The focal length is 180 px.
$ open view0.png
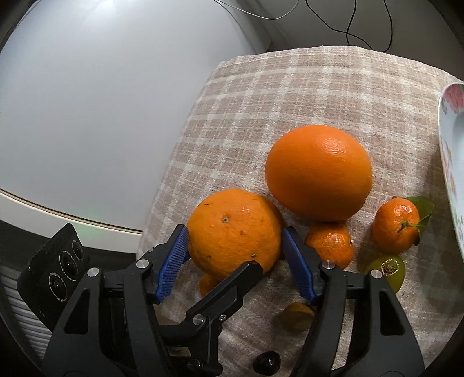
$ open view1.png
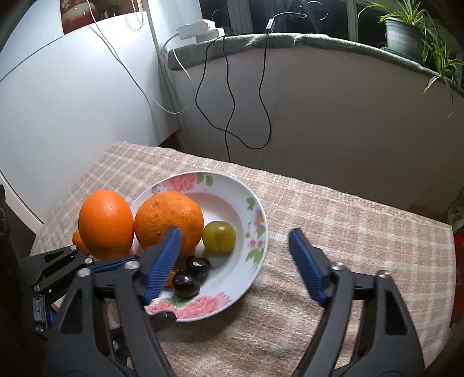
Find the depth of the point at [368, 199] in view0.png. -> 0.096 meters
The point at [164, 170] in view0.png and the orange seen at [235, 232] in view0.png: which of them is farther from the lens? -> The point at [164, 170] in view0.png
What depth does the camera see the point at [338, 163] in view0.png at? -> 0.071 meters
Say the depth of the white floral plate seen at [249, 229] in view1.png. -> 0.172 meters
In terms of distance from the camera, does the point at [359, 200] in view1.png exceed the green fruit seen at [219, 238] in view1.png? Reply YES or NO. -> YES
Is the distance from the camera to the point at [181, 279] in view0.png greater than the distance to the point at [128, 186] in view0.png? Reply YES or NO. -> NO
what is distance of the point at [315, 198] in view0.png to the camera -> 0.082 meters
